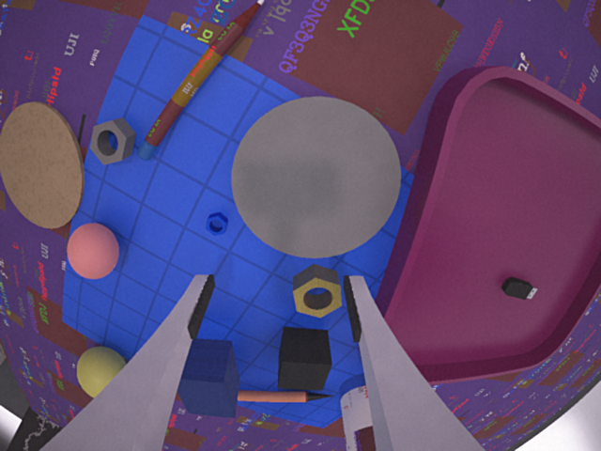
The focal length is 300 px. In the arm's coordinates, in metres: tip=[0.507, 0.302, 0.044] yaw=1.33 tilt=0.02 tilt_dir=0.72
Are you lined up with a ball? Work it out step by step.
Ball: pixel (93, 251)
Going straight down, the gripper lands at: (281, 232)
Gap right in the picture ≈ -0.123 m
Gap up in the picture ≈ 0.002 m
Picture right, in the arm's axes = (cos(yaw), sin(yaw)) = (cos(1.33), sin(1.33)) = (0.238, 0.971)
Picture up, in the arm's axes = (-sin(yaw), cos(yaw)) = (-0.971, 0.238)
Move = gap right * picture right + gap up * picture up = -0.123 * (0.238, 0.971) + 0.002 * (-0.971, 0.238) = (-0.031, -0.119) m
New position = tip + move = (0.507, 0.302) + (-0.031, -0.119) = (0.476, 0.183) m
Length of the move = sqrt((-0.031)^2 + (-0.119)^2) = 0.123 m
Lined up (within 0.02 m)? 0.123 >= 0.02, so no
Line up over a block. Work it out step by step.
Block: pixel (210, 379)
Going straight down, the gripper lands at: (281, 232)
Gap right in the picture ≈ -0.058 m
Gap up in the picture ≈ -0.109 m
Picture right, in the arm's axes = (cos(yaw), sin(yaw)) = (cos(1.33), sin(1.33)) = (0.238, 0.971)
Picture up, in the arm's axes = (-sin(yaw), cos(yaw)) = (-0.971, 0.238)
Move = gap right * picture right + gap up * picture up = -0.058 * (0.238, 0.971) + (-0.109) * (-0.971, 0.238) = (0.092, -0.082) m
New position = tip + move = (0.507, 0.302) + (0.092, -0.082) = (0.599, 0.220) m
Length of the move = sqrt(0.092^2 + (-0.082)^2) = 0.123 m
Lined up to begin with (within 0.02 m)? 0.123 >= 0.02, so no
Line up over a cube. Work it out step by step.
Cube: pixel (303, 359)
Going straight down, the gripper lands at: (281, 232)
Gap right in the picture ≈ 0.014 m
Gap up in the picture ≈ -0.091 m
Picture right, in the arm's axes = (cos(yaw), sin(yaw)) = (cos(1.33), sin(1.33)) = (0.238, 0.971)
Picture up, in the arm's axes = (-sin(yaw), cos(yaw)) = (-0.971, 0.238)
Move = gap right * picture right + gap up * picture up = 0.014 * (0.238, 0.971) + (-0.091) * (-0.971, 0.238) = (0.092, -0.008) m
New position = tip + move = (0.507, 0.302) + (0.092, -0.008) = (0.599, 0.294) m
Length of the move = sqrt(0.092^2 + (-0.008)^2) = 0.092 m
Lined up to begin with (within 0.02 m)? 0.092 >= 0.02, so no
